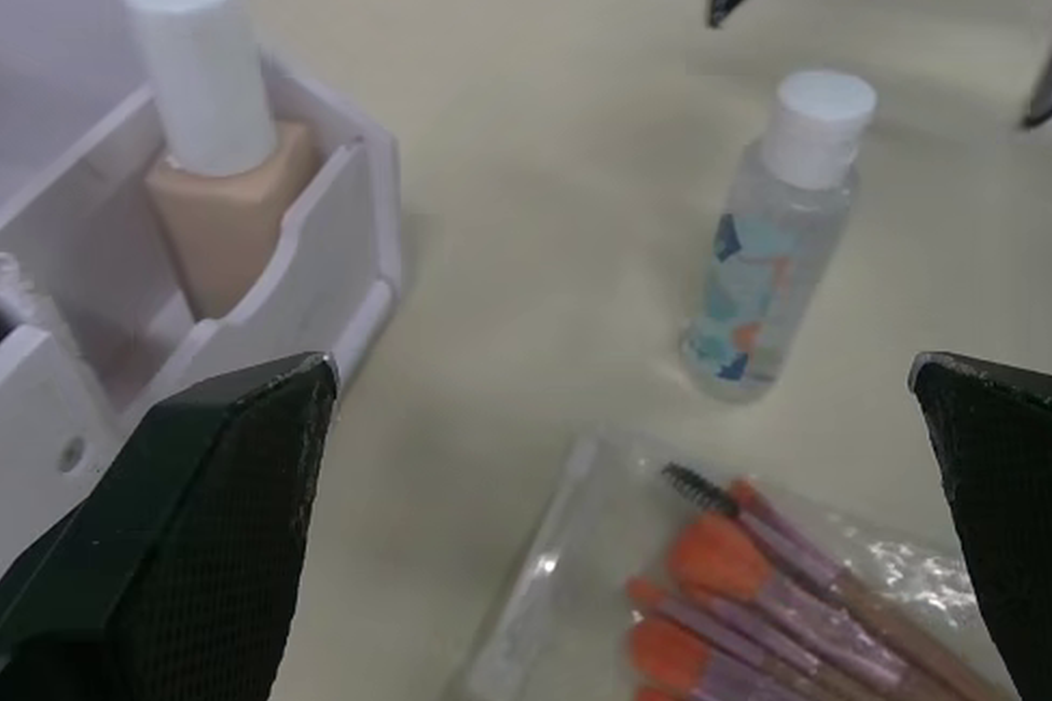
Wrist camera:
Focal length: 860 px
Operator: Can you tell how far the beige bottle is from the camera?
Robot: 21.3 centimeters
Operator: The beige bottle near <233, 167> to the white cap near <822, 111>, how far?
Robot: 14.5 centimeters
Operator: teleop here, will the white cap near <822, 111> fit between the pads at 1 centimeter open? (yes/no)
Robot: No
